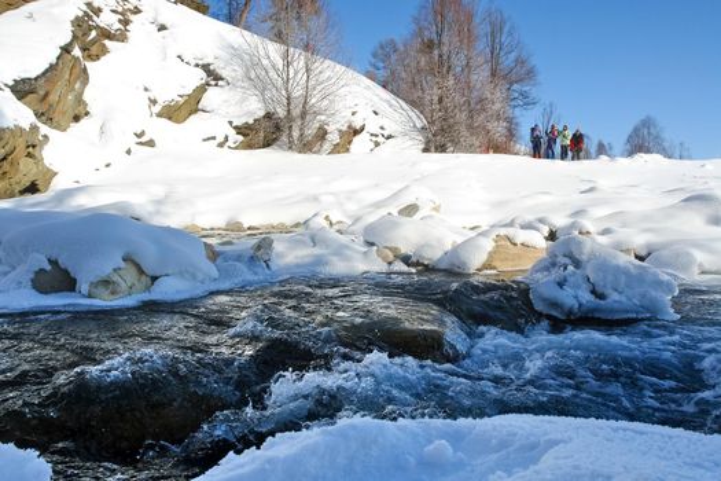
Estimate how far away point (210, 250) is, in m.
7.297
